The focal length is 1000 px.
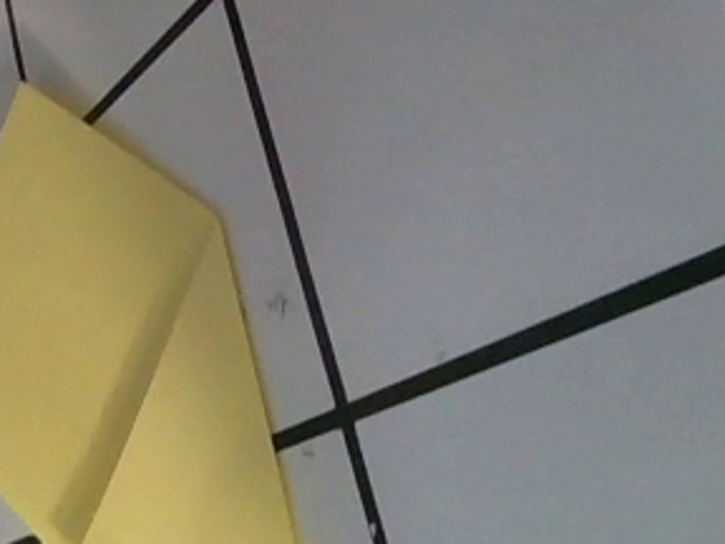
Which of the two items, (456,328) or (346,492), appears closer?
(456,328)

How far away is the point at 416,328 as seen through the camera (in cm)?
18.2

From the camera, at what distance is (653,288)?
0.488 feet

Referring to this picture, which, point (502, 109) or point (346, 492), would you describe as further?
point (346, 492)

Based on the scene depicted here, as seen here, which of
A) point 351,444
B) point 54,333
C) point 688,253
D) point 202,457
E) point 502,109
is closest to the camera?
point 688,253

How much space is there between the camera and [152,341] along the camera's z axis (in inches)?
9.58

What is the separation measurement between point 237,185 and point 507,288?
7.6cm

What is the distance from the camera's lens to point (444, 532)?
7.09 inches

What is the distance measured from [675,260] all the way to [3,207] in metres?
0.204

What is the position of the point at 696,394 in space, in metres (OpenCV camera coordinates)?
(0.047, 0.017, 0.145)

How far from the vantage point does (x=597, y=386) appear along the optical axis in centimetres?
15.6

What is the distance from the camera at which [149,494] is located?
0.232m

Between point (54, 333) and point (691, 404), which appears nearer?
point (691, 404)

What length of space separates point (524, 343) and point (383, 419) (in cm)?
3.6

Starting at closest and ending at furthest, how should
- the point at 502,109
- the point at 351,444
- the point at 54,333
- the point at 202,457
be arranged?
1. the point at 502,109
2. the point at 351,444
3. the point at 202,457
4. the point at 54,333

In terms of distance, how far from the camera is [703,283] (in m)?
0.143

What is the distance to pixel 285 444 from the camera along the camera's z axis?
0.211 metres

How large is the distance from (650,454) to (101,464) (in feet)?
0.503

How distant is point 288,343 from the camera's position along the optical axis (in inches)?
8.21

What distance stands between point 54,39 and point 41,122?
0.087 ft

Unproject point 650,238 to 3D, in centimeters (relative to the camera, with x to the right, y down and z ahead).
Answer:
(4.2, -0.5, 14.8)

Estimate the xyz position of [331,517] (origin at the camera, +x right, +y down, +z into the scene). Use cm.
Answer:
(-0.7, 4.9, 20.2)

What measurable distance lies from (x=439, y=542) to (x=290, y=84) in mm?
95
